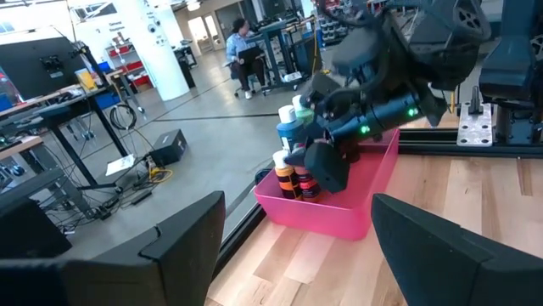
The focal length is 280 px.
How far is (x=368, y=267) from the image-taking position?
13.79 inches

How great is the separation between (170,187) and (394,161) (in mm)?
2429

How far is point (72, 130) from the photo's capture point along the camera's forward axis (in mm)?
4986

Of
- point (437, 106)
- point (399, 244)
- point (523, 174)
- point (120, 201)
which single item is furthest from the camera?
point (120, 201)

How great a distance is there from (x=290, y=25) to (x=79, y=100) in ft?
9.690

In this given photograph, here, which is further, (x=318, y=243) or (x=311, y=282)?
(x=318, y=243)

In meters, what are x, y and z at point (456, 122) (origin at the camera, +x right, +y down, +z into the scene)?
(0.378, -0.068, 0.566)

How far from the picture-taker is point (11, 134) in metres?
2.331

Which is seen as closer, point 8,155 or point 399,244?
point 399,244

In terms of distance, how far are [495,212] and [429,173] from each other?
117 millimetres

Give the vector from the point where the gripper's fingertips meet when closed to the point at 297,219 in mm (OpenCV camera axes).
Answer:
(26, 81, 320)

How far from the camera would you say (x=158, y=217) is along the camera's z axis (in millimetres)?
2217

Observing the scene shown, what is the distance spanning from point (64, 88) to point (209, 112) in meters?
2.128

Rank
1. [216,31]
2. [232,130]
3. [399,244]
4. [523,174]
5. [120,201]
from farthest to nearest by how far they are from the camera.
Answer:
[216,31]
[232,130]
[120,201]
[523,174]
[399,244]

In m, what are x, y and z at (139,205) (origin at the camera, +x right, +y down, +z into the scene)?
(-1.215, 0.449, 2.473)

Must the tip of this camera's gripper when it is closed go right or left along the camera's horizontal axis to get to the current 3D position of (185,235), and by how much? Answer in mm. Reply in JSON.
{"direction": "left", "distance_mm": 33}

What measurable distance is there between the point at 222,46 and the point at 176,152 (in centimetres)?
334.9

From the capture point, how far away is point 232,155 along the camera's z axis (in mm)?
2811

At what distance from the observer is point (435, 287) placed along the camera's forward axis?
71 millimetres

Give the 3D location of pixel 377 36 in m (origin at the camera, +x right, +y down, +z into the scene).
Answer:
(0.104, -0.119, 0.275)

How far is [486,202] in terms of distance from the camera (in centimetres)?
38.2

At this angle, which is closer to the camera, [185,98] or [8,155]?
[8,155]

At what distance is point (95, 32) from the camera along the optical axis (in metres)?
5.023

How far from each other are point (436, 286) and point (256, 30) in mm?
4419

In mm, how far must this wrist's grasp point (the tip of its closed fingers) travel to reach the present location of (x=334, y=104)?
259

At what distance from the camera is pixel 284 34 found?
4.126m

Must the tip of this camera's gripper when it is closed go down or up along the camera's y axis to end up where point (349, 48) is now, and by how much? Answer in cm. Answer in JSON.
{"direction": "up", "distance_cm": 13.6}
